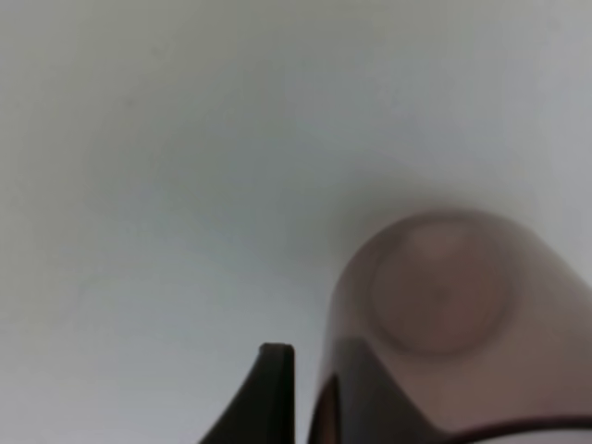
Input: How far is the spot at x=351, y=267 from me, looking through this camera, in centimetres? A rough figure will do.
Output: about 16cm
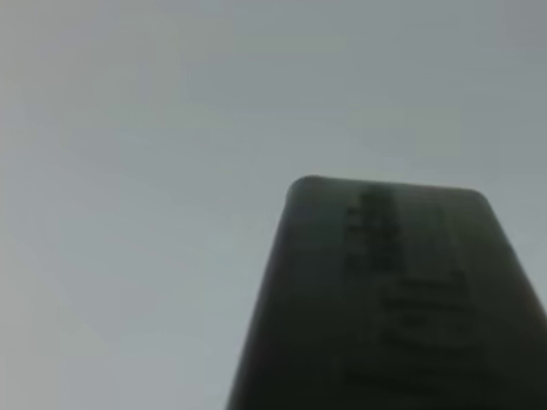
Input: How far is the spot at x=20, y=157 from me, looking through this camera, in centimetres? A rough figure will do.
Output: about 30cm
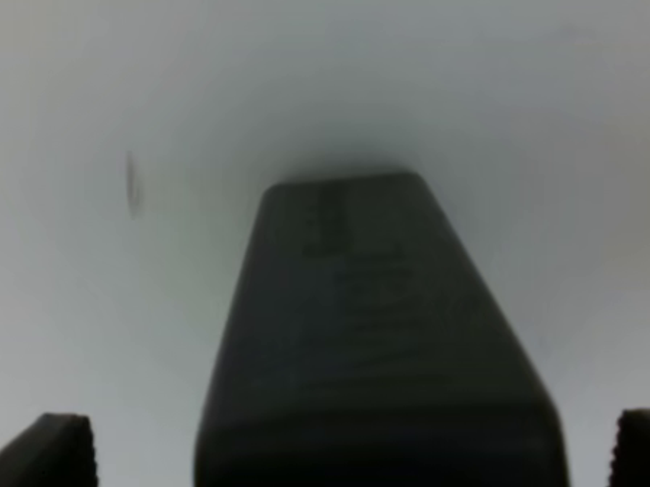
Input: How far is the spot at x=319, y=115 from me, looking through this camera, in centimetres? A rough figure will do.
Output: about 17cm
